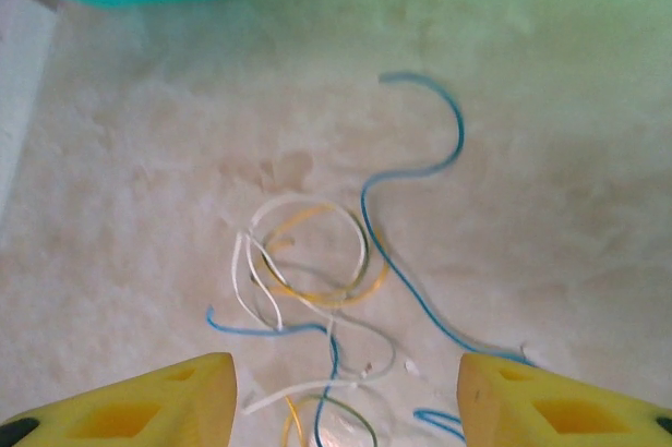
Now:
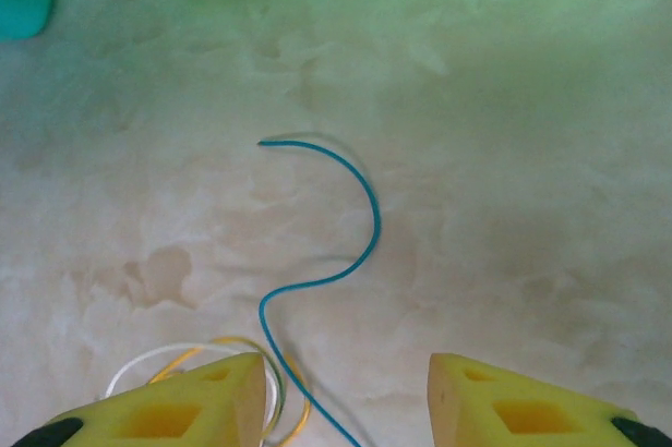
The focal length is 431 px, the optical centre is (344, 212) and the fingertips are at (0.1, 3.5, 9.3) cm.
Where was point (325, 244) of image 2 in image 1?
[417, 153]
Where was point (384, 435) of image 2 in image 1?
[441, 294]
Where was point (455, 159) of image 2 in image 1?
[530, 97]
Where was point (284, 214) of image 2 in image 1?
[389, 131]
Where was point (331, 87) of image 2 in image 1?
[441, 41]
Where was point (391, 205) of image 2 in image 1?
[473, 128]
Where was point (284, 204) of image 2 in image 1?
[390, 124]
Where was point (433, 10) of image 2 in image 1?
out of view
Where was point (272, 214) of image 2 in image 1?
[380, 130]
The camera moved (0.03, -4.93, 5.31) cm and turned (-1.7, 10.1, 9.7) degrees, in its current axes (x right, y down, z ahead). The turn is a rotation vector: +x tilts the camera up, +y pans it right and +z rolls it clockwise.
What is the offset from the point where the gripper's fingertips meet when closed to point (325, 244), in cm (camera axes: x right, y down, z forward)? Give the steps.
Match in image 1: (417, 153)
Lens distortion: small
Without the rotation = (417, 153) rotated by (1.7, -10.1, -9.7) degrees = (329, 136)
Shift in y = 136 - 244 = -108 px
Pixels from centre = 136 - 212 = -76 px
Depth = (focal length * move down - pixels from centre * move ahead) / shift = (431 * (-4.93) - (-76) * 5.31) / (-108) = (-2124.83 - (-403.56)) / (-108) = -1721.27 / (-108) = 15.9 cm
Right of the camera = (x - centre x) * depth / focal length = (325 - 344) * 15.9 / 431 = -0.7 cm
Down from the camera = (y - centre y) * depth / focal length = (244 - 212) * 15.9 / 431 = 1.2 cm
From the fingertips = (right, down, depth) - fingertips = (-0.7, 1.2, 15.9) - (0.1, 3.5, 9.3) = (-0.8, -2.3, 6.6) cm
If I closed now, would that point be between the fingertips? no
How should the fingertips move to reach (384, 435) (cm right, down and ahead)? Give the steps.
Match in image 1: (441, 294)
Lens distortion: small
Without the rotation = (441, 294) rotated by (1.7, -10.1, -9.7) degrees = (374, 268)
Shift in y = 268 - 435 = -167 px
Pixels from centre = 268 - 212 = 56 px
Depth = (focal length * move down - pixels from centre * move ahead) / shift = (431 * (-4.93) - 56 * 5.31) / (-167) = (-2124.83 - 297.36) / (-167) = -2422.19 / (-167) = 14.5 cm
Right of the camera = (x - centre x) * depth / focal length = (384 - 344) * 14.5 / 431 = 1.3 cm
Down from the camera = (y - centre y) * depth / focal length = (435 - 212) * 14.5 / 431 = 7.5 cm
From the fingertips = (right, down, depth) - fingertips = (1.3, 7.5, 14.5) - (0.1, 3.5, 9.3) = (1.2, 4.0, 5.2) cm
If I closed now, would that point be between the fingertips? no
